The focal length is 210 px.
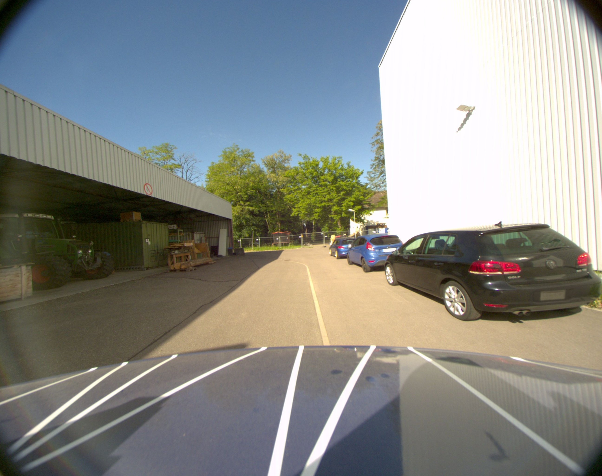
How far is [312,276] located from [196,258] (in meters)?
10.8

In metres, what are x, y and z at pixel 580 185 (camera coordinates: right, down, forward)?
(6.88, -1.36, 5.23)

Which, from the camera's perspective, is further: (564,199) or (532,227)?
(532,227)

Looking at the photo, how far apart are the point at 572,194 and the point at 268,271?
34.4ft

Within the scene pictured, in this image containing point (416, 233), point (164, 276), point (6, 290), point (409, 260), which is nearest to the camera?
point (409, 260)

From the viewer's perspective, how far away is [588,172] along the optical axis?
506 centimetres

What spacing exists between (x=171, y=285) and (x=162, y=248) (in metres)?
7.08

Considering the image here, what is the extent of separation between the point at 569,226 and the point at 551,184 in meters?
1.23

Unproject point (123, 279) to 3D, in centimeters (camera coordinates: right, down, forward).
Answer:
(-838, 186, 991)

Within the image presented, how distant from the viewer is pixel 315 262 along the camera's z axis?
44.9ft

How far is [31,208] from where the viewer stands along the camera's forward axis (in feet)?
47.5

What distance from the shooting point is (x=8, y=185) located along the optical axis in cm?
1040

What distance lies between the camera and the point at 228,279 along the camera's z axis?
8914 mm

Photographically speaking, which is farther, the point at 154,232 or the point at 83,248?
the point at 154,232

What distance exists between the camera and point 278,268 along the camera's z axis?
467 inches

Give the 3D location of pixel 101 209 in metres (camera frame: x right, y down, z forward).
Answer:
(-16.14, -2.47, 16.99)

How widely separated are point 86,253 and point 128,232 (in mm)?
3707

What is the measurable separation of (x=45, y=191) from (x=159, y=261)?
6.81 m

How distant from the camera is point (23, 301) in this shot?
6.09 meters

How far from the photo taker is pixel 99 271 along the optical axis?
371 inches

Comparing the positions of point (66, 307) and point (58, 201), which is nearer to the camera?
point (66, 307)

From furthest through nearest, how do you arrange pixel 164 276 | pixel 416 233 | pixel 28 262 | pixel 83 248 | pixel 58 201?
pixel 58 201, pixel 416 233, pixel 164 276, pixel 83 248, pixel 28 262

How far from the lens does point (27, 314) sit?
5372 mm
